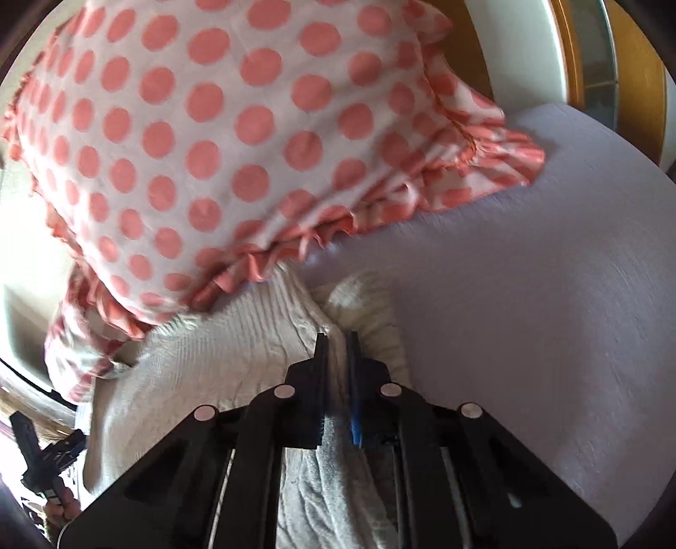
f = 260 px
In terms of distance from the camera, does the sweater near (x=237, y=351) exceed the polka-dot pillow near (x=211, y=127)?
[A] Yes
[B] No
[A]
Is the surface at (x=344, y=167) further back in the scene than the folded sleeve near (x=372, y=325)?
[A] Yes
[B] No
[A]
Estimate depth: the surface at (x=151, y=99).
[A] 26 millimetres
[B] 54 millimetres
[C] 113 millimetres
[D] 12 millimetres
[C]
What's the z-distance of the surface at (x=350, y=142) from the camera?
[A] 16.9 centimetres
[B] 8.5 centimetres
[A]
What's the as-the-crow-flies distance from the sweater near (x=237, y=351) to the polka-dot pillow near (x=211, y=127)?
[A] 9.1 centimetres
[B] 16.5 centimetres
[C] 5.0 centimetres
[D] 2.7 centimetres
[B]
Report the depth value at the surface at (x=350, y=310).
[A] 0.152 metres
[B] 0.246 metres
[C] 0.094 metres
[A]
